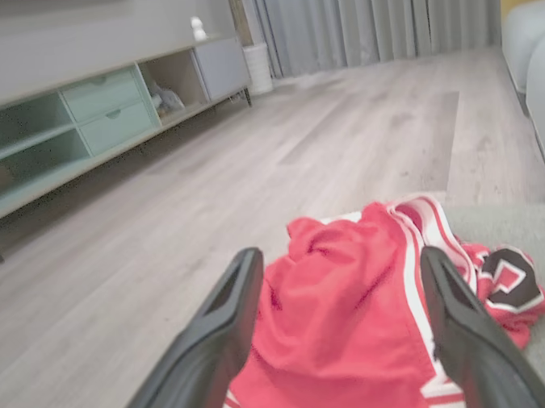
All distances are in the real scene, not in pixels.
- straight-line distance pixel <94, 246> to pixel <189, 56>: 4.7 ft
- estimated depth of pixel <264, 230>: 4.1 ft
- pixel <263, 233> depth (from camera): 4.0 ft
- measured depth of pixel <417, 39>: 10.8 ft
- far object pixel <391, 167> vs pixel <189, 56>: pixel <189, 56>
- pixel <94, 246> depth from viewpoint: 4.8 ft
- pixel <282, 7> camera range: 12.0 ft
